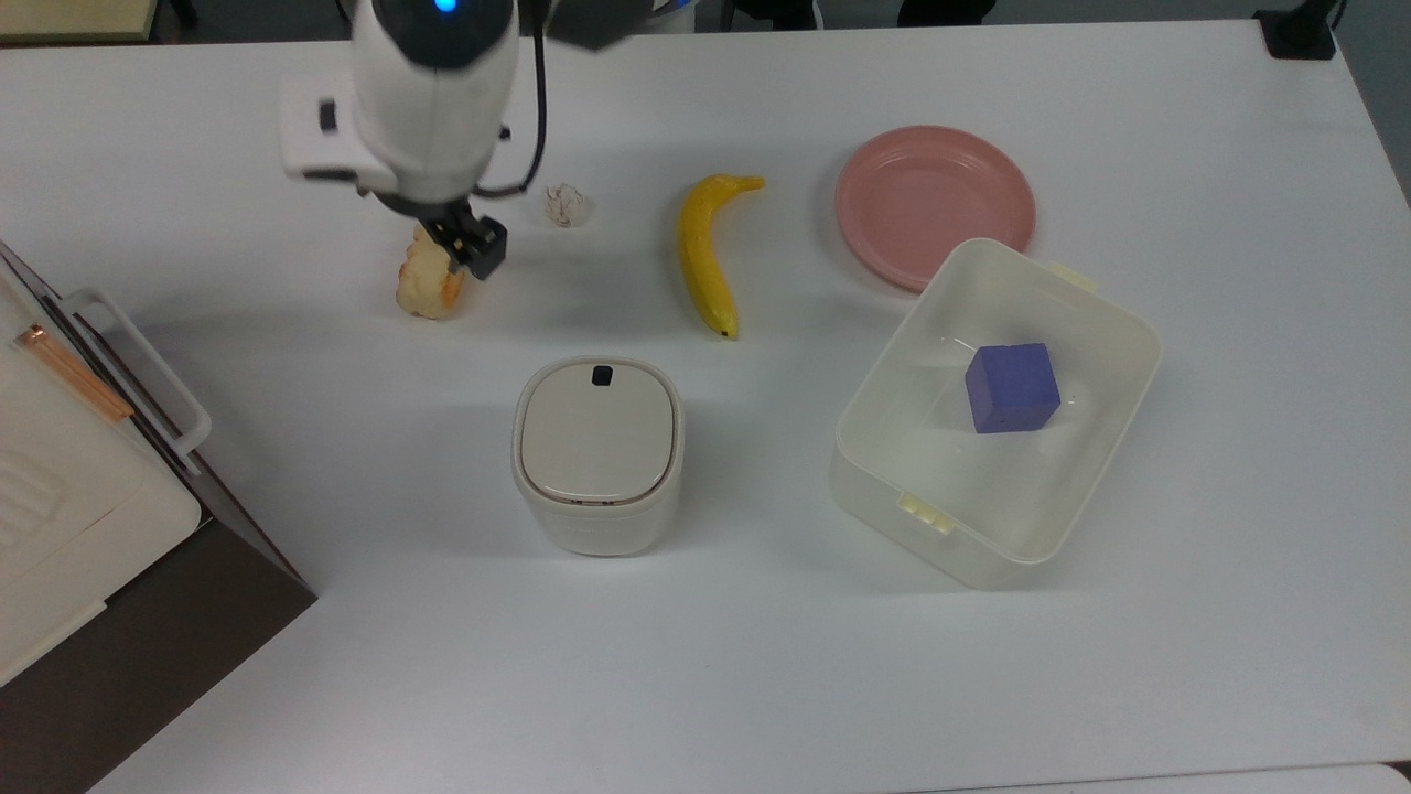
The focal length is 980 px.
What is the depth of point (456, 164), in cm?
58.5
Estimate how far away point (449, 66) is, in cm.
48.3
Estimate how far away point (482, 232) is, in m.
0.713
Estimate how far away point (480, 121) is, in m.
0.534
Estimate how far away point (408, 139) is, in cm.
54.2
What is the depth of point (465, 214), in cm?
71.4
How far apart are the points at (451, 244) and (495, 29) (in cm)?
28.0
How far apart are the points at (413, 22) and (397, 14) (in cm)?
0.8
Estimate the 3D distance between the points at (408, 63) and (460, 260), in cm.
28.8
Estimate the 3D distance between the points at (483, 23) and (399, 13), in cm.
3.9
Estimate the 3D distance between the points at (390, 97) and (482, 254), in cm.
21.4
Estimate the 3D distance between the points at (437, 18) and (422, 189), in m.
0.153
